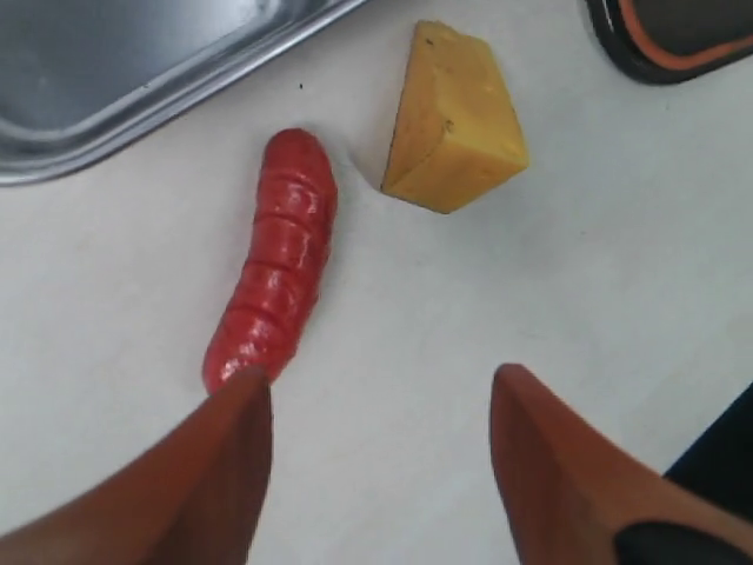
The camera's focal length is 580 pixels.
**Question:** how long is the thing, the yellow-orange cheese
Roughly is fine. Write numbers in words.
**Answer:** Seven centimetres.

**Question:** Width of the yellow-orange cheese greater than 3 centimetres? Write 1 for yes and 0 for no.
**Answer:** 1

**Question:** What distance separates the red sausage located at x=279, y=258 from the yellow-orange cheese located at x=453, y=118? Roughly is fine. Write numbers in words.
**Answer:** Seven centimetres.

